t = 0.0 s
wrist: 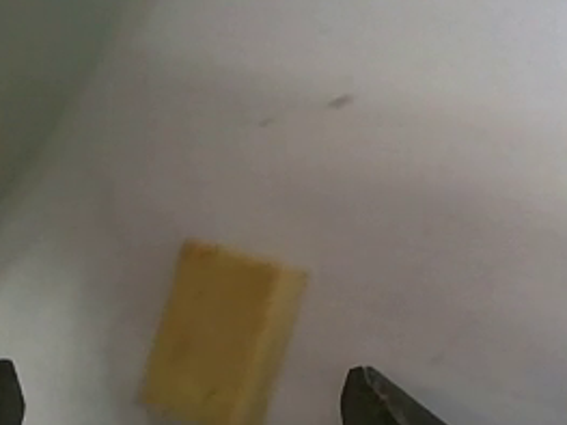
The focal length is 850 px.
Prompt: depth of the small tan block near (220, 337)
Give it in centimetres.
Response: 15.2 centimeters

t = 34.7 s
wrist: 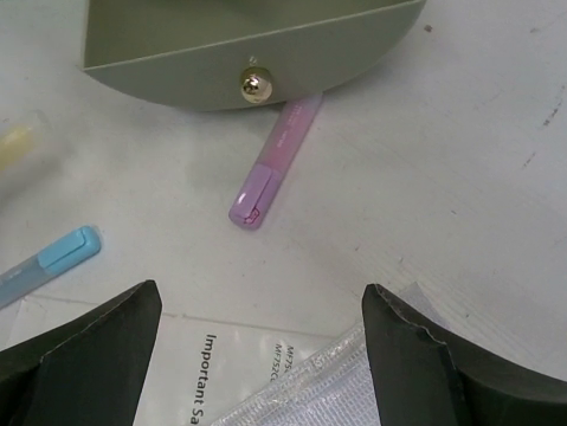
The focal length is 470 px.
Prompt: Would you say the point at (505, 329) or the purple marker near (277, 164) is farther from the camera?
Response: the purple marker near (277, 164)

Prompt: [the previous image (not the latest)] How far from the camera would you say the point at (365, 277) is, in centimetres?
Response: 15.2 centimeters

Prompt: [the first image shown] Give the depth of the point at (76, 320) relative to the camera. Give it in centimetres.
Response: 17.2 centimeters

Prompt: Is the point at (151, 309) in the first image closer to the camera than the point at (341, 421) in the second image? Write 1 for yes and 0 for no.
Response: 1

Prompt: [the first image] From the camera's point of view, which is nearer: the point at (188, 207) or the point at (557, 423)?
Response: the point at (557, 423)

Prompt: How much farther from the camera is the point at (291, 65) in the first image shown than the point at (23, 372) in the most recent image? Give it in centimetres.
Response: 8.9 centimeters

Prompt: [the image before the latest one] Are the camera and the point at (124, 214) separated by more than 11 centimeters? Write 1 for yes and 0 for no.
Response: 1

